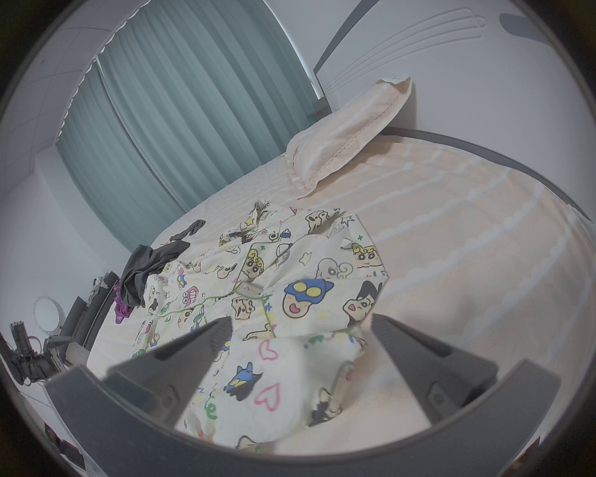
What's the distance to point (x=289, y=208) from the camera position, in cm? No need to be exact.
roughly 33 cm

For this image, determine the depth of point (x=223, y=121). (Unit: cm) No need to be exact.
roughly 114 cm

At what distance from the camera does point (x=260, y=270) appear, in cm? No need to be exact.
roughly 25 cm

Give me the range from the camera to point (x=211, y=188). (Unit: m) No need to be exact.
roughly 1.50 m

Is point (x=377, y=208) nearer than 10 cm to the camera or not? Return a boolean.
false

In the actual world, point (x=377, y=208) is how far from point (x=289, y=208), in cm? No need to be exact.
roughly 17 cm

